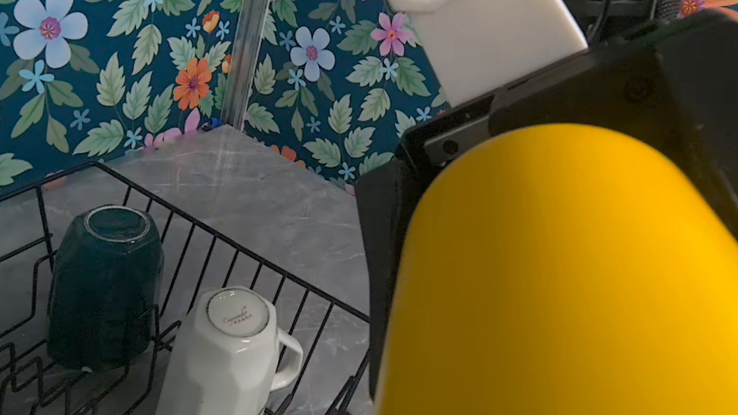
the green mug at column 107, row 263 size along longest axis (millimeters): 132
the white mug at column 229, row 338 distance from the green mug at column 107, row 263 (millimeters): 118
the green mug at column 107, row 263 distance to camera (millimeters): 363
